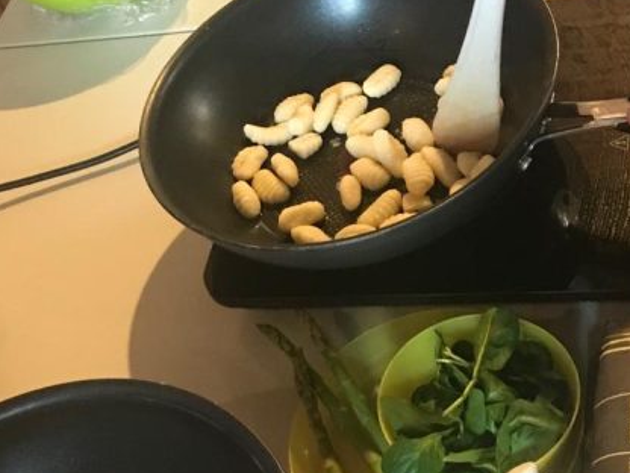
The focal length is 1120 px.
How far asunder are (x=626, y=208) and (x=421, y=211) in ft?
0.46

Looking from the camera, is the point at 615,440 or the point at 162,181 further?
the point at 162,181

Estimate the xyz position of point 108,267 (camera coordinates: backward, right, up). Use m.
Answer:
(-0.87, -0.16, -0.02)

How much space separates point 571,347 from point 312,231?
0.19 m

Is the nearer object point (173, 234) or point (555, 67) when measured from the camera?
point (555, 67)

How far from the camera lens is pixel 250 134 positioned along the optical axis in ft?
2.82

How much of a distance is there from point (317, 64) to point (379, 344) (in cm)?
28

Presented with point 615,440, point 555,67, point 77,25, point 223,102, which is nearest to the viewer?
point 615,440

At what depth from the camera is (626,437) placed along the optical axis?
1.94ft

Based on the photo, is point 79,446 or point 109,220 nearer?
point 79,446

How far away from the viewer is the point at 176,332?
2.64 feet

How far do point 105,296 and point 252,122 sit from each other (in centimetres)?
18

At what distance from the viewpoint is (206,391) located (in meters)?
0.76

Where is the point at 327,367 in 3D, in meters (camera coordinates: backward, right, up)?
(-0.72, 0.01, -0.08)

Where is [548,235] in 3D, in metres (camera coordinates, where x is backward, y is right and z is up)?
(-0.75, 0.16, 0.00)

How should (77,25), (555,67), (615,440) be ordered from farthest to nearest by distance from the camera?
(77,25)
(555,67)
(615,440)

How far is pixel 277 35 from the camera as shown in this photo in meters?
0.89

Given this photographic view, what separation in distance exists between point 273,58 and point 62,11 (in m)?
0.28

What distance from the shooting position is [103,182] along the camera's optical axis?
94 cm

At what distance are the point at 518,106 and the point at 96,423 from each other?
1.19 feet

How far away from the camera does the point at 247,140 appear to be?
0.87 meters

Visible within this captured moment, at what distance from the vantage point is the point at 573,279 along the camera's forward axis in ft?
2.37

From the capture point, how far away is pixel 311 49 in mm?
902
